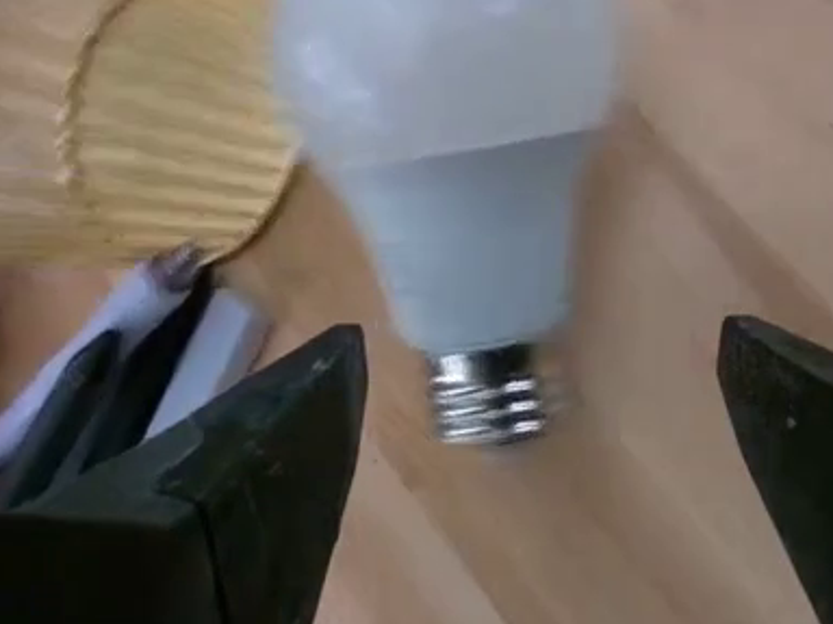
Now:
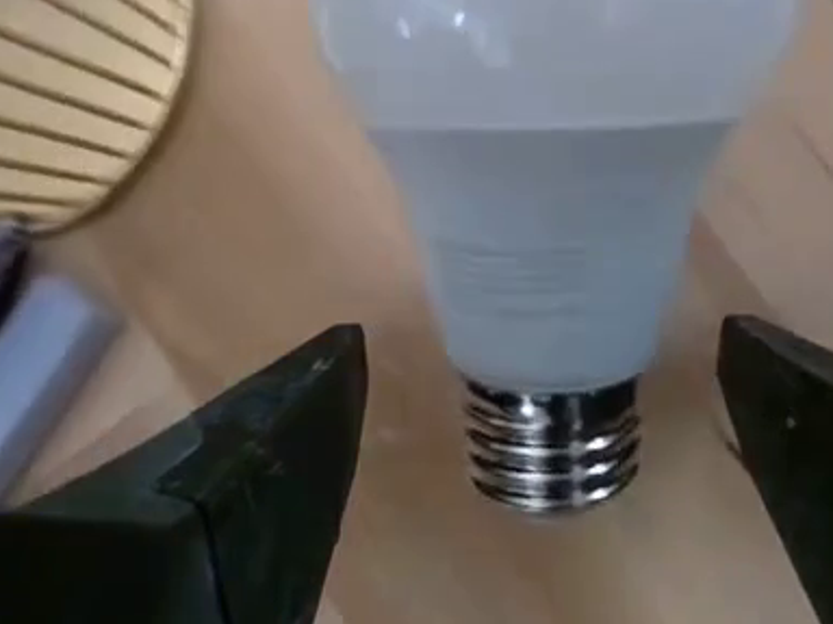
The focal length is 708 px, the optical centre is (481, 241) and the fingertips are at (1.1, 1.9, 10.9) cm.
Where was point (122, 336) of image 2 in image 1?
[275, 333]
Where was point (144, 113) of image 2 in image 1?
[279, 162]
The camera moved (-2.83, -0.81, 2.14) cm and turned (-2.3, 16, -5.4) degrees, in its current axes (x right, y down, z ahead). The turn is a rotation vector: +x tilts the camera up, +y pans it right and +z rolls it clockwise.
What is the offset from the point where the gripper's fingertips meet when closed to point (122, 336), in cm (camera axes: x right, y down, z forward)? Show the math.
Match in image 1: (275, 333)
Lens distortion: small
Without the rotation = (275, 333) rotated by (2.3, -16, 5.4) degrees = (29, 282)
Shift in x = 29 − 122 = -93 px
Pixels from centre = 29 − 481 = -452 px
Depth = (focal length × move right − pixels from centre × move ahead) / shift = (708 × (-2.83) − (-452) × 2.14) / (-93) = (-2003.64 − (-967.28)) / (-93) = -1036.36 / (-93) = 11.1 cm
Right of the camera = (x − centre x) × depth / focal length = (122 − 481) × 11.1 / 708 = -5.6 cm
Down from the camera = (y − centre y) × depth / focal length = (336 − 241) × 11.1 / 708 = 1.5 cm
Offset = (right, down, depth) − fingertips = (-5.6, 1.5, 11.1) − (1.1, 1.9, 10.9) = (-6.7, -0.4, 0.2) cm
Between the fingers? no
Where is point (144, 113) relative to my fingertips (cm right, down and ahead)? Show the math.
Match in image 1: (279, 162)
Lens distortion: small
Without the rotation = (279, 162) rotated by (2.3, -16, 5.4) degrees = (50, 89)
Shift in x = 50 − 144 = -94 px
Pixels from centre = 50 − 481 = -431 px
Depth = (focal length × move right − pixels from centre × move ahead) / shift = (708 × (-2.83) − (-431) × 2.14) / (-94) = (-2003.64 − (-922.34)) / (-94) = -1081.3 / (-94) = 11.5 cm
Right of the camera = (x − centre x) × depth / focal length = (144 − 481) × 11.5 / 708 = -5.5 cm
Down from the camera = (y − centre y) × depth / focal length = (113 − 241) × 11.5 / 708 = -2.1 cm
Offset = (right, down, depth) − fingertips = (-5.5, -2.1, 11.5) − (1.1, 1.9, 10.9) = (-6.6, -4.0, 0.6) cm
Between the fingers? no
